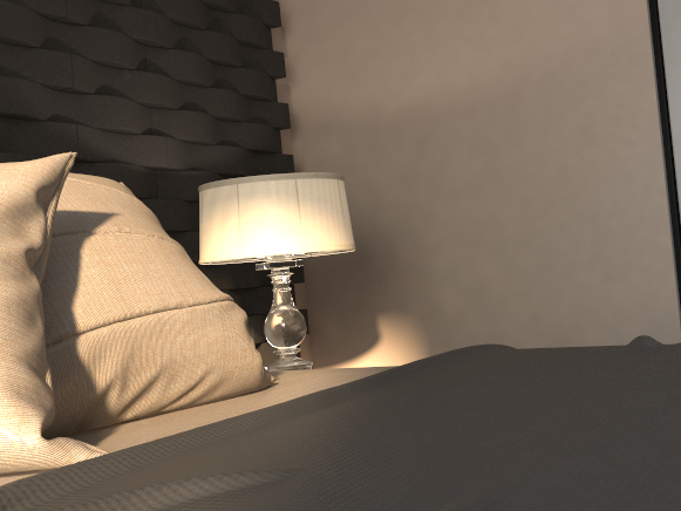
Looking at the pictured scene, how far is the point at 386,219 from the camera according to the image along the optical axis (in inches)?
158

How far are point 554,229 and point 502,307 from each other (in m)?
0.36

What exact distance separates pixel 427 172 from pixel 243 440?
9.67 feet

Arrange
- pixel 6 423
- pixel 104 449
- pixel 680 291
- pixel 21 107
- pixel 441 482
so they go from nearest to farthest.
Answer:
pixel 441 482 < pixel 6 423 < pixel 104 449 < pixel 21 107 < pixel 680 291

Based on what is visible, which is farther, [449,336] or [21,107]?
[449,336]

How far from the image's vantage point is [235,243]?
2.92m

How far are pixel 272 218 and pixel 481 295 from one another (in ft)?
3.95

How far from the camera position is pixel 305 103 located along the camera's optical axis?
4176mm

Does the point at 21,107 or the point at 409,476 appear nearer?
the point at 409,476

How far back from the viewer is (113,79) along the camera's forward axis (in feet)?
10.4

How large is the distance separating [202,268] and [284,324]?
1.78 feet

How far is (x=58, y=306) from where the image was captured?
1.39 m

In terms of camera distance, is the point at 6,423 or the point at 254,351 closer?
the point at 6,423

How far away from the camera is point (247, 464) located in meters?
0.92

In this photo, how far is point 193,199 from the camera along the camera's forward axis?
3434 mm

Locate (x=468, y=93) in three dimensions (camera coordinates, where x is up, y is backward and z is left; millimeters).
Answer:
(611, -3844, -482)

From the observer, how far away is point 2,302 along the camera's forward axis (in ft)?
3.85

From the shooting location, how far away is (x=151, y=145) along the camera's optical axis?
3.26 m

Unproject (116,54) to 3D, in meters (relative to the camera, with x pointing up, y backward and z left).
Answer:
(0.60, -3.13, 0.66)

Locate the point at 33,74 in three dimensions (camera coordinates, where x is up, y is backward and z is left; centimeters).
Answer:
(49, -287, 82)

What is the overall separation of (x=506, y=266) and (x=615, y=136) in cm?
62

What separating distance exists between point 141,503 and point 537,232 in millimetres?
3074

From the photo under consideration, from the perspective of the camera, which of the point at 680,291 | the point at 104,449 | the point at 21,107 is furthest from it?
the point at 680,291
